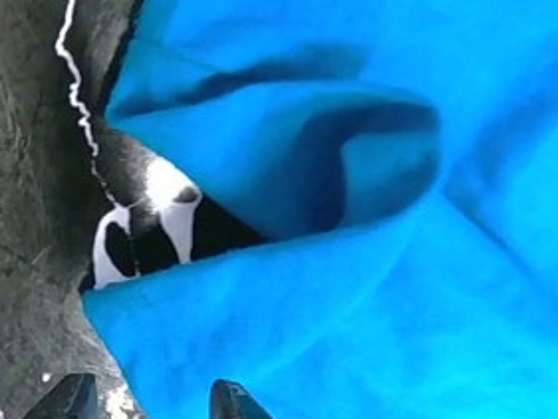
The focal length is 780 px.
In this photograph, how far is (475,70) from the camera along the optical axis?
18.9cm

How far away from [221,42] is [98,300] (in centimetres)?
6.2

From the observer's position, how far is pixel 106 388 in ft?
0.63

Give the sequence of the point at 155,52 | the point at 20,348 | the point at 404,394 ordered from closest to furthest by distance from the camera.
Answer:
the point at 155,52
the point at 20,348
the point at 404,394

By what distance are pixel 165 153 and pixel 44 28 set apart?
0.04 metres

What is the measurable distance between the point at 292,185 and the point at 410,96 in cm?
3.0

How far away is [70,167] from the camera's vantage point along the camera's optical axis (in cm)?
17.4

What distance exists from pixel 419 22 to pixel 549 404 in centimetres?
11.0

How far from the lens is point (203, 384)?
0.593 ft

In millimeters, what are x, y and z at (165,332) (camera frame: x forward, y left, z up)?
(174, 26, -28)

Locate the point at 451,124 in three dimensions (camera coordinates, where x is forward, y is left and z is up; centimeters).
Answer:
(19.0, -3.9, 1.9)

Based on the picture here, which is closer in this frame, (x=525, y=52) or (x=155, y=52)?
(x=155, y=52)

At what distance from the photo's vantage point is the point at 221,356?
0.17 metres

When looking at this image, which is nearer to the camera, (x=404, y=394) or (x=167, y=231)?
(x=167, y=231)

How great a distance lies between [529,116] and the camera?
0.19 m

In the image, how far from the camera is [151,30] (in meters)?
0.16

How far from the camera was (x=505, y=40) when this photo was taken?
18.9cm

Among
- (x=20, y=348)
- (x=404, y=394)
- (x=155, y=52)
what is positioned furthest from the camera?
(x=404, y=394)

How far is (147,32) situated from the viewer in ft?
0.53

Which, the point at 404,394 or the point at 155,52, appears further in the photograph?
the point at 404,394

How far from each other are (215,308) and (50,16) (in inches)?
2.82

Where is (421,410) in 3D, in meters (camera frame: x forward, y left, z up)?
(0.210, -0.038, -0.054)

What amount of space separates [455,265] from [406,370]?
0.03 metres
